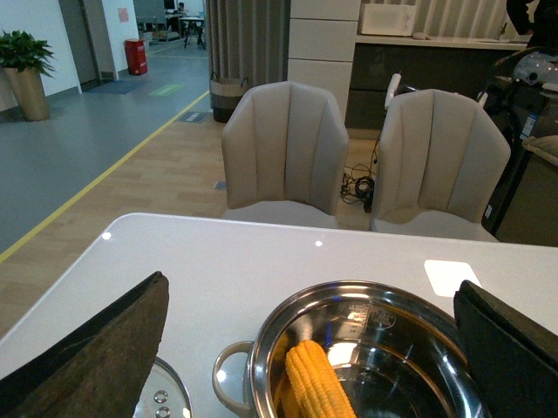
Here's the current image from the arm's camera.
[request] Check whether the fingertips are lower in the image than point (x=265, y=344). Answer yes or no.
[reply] No.
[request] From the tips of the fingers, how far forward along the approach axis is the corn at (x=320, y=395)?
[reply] To be level with the corn at (x=320, y=395), the gripper must still advance 121mm.
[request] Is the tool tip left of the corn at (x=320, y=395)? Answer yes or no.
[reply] Yes.
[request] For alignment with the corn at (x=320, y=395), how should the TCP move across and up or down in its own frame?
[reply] To line the gripper up with the corn at (x=320, y=395) in its own frame, it should move 32mm to the right and 244mm down.
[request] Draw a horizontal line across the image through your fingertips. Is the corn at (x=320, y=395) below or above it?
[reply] The corn at (x=320, y=395) appears below the fingertips in the image.
